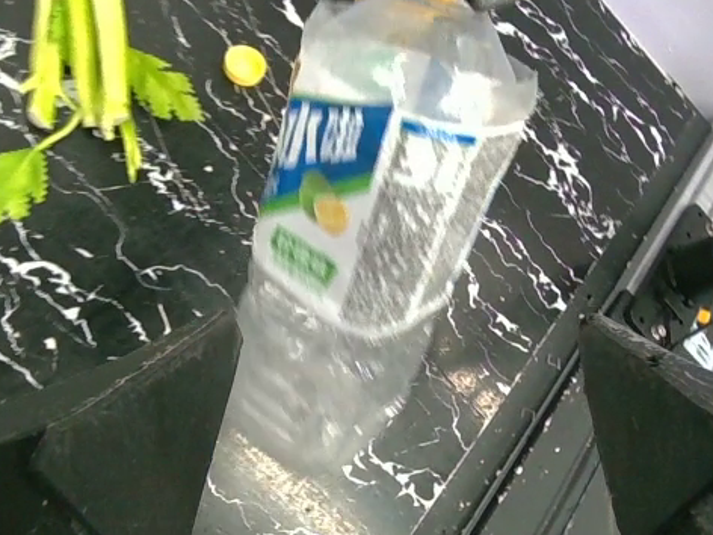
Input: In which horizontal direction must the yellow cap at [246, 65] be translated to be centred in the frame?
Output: Right.
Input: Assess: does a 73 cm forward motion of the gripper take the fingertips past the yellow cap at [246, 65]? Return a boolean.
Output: True
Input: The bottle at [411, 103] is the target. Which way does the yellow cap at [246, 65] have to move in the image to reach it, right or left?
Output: Right.
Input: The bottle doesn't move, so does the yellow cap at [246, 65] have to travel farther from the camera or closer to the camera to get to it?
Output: Closer.
